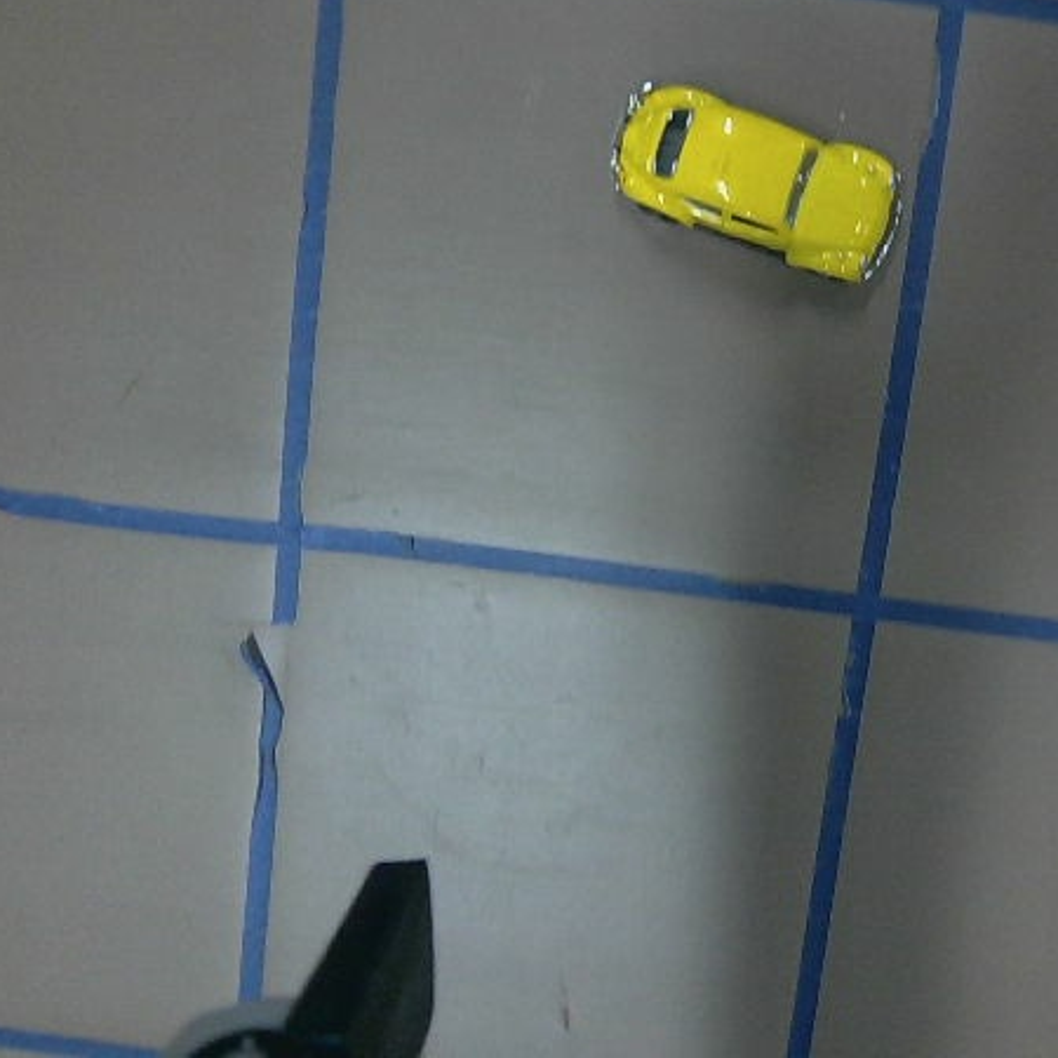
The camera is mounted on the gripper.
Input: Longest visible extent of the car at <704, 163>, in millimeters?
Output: It's 112 mm long.
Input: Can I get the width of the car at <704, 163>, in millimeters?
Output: That'd be about 45 mm.
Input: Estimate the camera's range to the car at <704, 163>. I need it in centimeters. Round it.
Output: It's 40 cm away.
